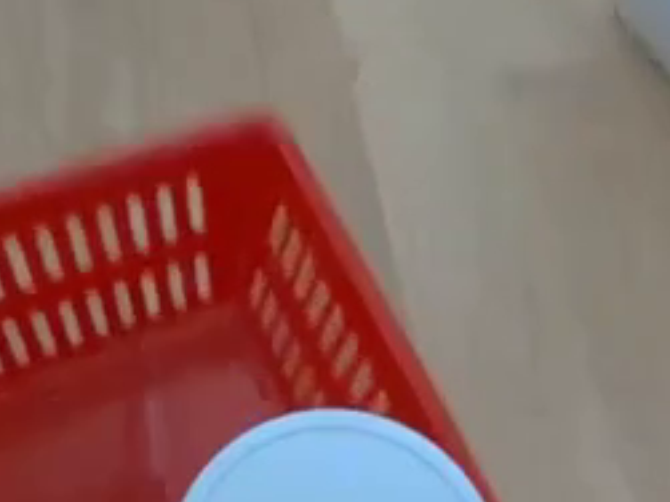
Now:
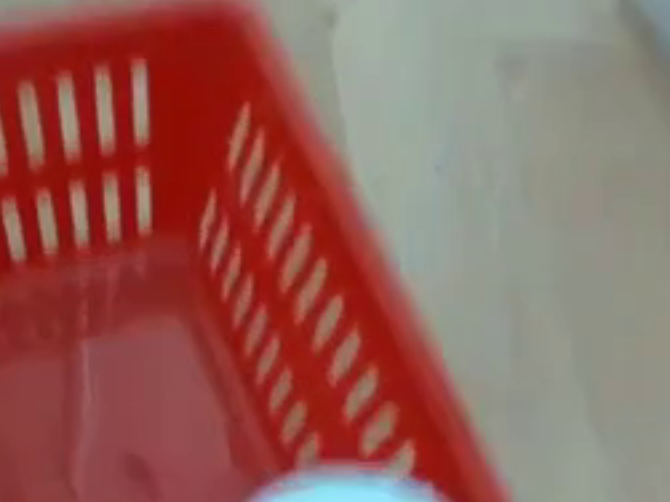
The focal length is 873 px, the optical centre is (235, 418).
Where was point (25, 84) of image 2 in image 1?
[102, 204]
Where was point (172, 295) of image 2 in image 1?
[230, 347]
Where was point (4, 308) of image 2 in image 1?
[91, 373]
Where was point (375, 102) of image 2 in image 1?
[388, 144]
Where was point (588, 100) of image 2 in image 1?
[583, 116]
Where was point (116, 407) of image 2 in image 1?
[189, 442]
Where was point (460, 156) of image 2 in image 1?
[468, 184]
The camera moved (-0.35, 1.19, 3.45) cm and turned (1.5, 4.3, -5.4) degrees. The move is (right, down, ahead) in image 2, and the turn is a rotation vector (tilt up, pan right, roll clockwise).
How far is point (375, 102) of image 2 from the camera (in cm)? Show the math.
Same point in image 1: (388, 144)
Lens distortion: small
With the camera's turn undone = (388, 144) rotated by (-1.5, -4.3, 5.4) degrees = (344, 184)
Shift in y = 184 − 102 = 82 px
Pixels from centre = 184 − 418 = -234 px
Depth = (focal length × move down − pixels from centre × move ahead) / shift = (873 × 1.19 − (-234) × 3.45) / 82 = (1038.87 − (-807.3)) / 82 = 1846.17 / 82 = 22.5 cm
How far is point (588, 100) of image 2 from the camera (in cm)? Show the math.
Same point in image 1: (583, 116)
Lens distortion: small
With the camera's turn undone = (583, 116) rotated by (-1.5, -4.3, 5.4) degrees = (531, 179)
Shift in y = 179 − 100 = 79 px
Pixels from centre = 179 − 418 = -239 px
Depth = (focal length × move down − pixels from centre × move ahead) / shift = (873 × 1.19 − (-239) × 3.45) / 79 = (1038.87 − (-824.55)) / 79 = 1863.42 / 79 = 23.6 cm
